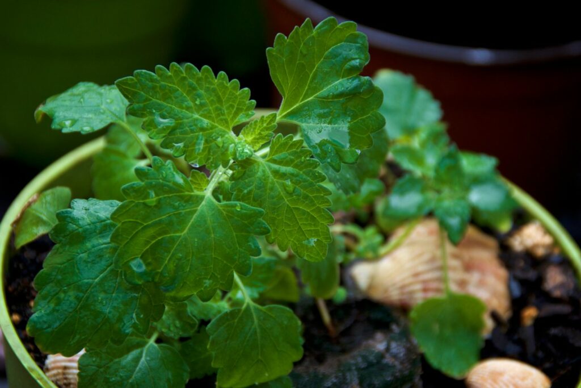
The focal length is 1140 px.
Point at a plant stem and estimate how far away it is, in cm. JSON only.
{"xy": [444, 258], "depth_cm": 36.0}
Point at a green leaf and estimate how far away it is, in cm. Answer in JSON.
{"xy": [183, 234], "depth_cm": 27.7}
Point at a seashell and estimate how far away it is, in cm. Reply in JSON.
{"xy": [426, 271], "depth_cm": 37.1}
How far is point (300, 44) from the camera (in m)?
0.291
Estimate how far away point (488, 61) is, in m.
0.450
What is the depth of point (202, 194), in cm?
28.2
